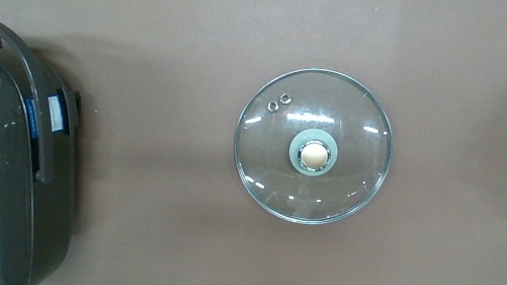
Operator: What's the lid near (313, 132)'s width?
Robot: Roughly 23.6cm.
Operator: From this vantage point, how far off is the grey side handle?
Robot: Close to 45.0cm.
